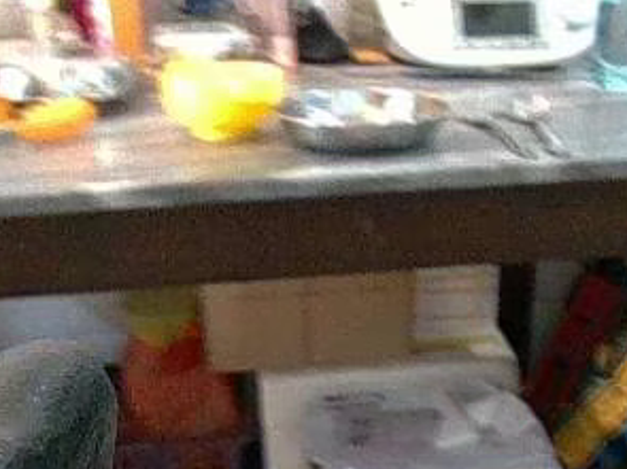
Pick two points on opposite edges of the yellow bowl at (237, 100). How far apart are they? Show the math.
Real size ≈ 10.8 cm
Edges: (162, 100), (281, 100)
Size in the image = 281 - 162 = 119 px
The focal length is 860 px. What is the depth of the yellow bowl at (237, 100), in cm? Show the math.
Distance = focal length × real size / size in the image = 860 × 10.8 / 119 = 78.1 cm
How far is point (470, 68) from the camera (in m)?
1.019
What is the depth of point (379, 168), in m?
0.674
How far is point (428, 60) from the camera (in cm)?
101.4
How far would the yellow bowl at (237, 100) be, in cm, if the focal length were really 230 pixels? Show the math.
Distance = focal length × real size / size in the image = 230 × 10.8 / 119 = 20.9 cm
